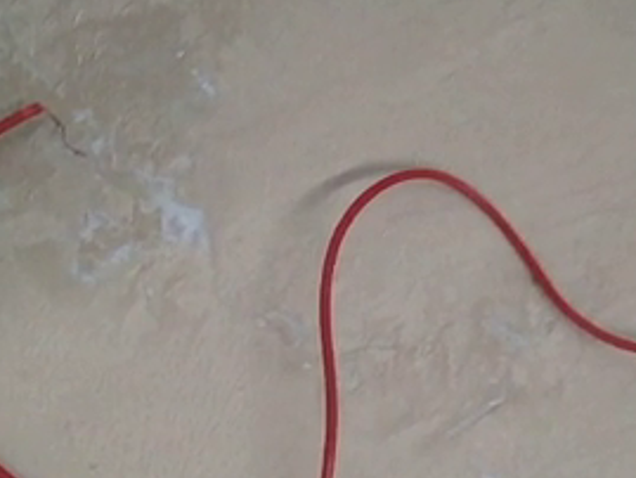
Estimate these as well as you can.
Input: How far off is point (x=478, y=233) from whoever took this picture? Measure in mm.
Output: I'd estimate 296 mm.
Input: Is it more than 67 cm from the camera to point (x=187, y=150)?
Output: no
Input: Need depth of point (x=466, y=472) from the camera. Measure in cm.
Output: 27.6 cm from the camera.
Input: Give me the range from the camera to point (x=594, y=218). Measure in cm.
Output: Its depth is about 30.7 cm.
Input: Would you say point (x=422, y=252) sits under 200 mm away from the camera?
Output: no
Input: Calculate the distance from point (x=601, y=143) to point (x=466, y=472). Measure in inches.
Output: approx 4.8 in
